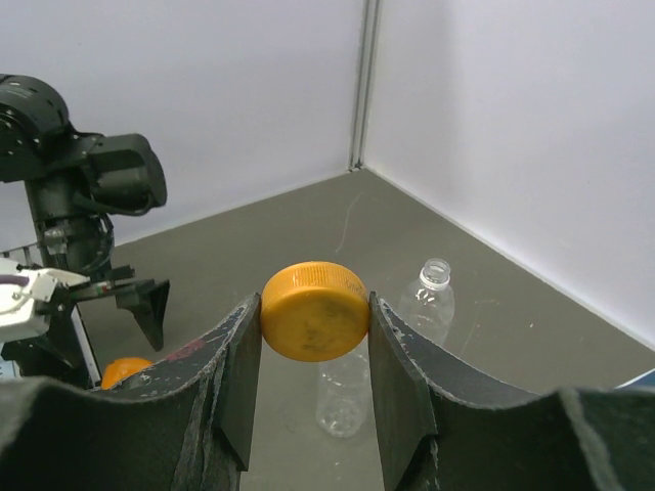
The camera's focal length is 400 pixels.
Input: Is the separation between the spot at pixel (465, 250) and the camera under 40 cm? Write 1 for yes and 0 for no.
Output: 0
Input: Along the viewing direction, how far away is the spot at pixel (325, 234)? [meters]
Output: 0.808 m.
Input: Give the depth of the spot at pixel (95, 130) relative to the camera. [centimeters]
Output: 69.7 cm.
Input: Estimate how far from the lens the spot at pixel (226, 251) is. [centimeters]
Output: 75.3 cm.
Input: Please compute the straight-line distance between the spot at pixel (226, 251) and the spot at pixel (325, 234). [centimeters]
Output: 19.7 cm.
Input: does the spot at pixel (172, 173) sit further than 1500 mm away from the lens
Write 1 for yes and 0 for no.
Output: 0
